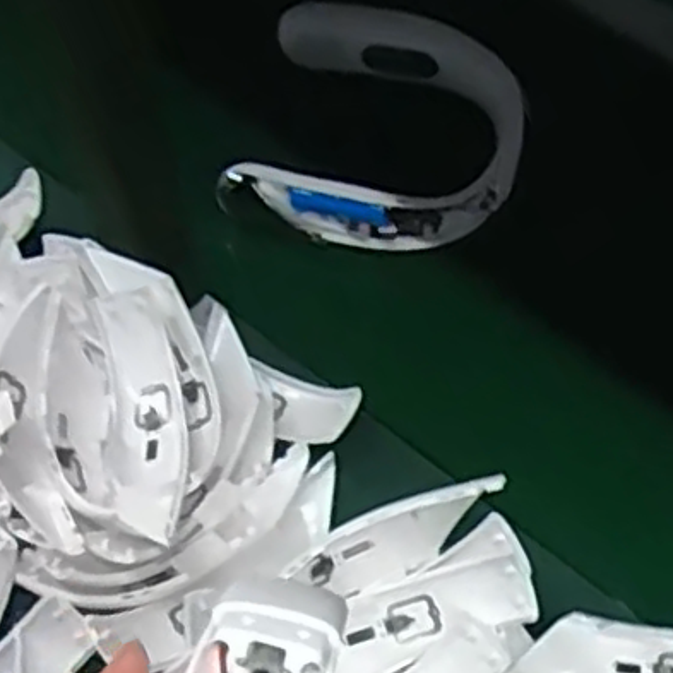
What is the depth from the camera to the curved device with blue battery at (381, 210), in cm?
77.9
